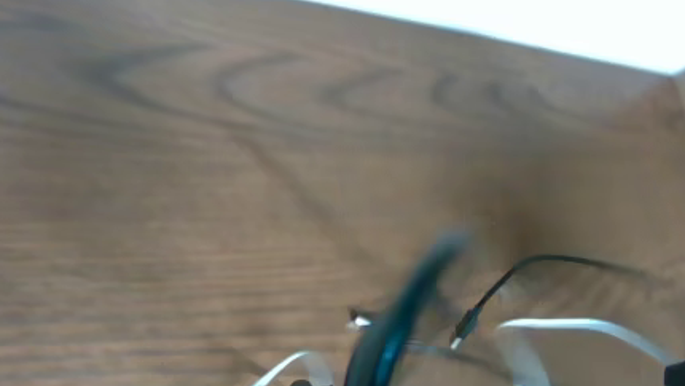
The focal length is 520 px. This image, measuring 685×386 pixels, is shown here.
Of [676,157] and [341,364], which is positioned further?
[676,157]

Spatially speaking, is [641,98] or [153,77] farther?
[641,98]

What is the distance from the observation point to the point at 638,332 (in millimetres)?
606

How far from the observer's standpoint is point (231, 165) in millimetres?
413

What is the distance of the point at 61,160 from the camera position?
350 millimetres

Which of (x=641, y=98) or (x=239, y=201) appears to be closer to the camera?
(x=239, y=201)

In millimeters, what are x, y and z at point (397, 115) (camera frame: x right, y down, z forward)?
(54, -76, 522)

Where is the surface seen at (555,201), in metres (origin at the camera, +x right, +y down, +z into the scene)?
(0.247, 0.011, 0.605)

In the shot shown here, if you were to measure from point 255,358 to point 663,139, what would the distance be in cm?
71.8

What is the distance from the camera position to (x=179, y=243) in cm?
37.1

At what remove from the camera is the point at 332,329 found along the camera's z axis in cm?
40.8

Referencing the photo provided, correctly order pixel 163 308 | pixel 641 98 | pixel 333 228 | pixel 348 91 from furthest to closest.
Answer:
pixel 641 98
pixel 348 91
pixel 333 228
pixel 163 308

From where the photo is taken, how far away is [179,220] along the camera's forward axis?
0.376 meters

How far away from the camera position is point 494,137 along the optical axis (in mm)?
587

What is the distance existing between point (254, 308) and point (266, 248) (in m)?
0.049

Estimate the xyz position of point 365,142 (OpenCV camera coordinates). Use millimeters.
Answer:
(21, -46, 490)

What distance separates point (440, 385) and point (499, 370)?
0.242ft

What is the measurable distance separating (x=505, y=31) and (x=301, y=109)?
12.49 inches

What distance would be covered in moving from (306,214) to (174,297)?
128 mm

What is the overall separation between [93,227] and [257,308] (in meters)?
0.128

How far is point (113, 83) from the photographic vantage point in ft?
1.268

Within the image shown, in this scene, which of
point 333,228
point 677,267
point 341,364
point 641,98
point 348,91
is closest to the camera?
point 341,364

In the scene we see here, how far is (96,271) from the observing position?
1.105 feet
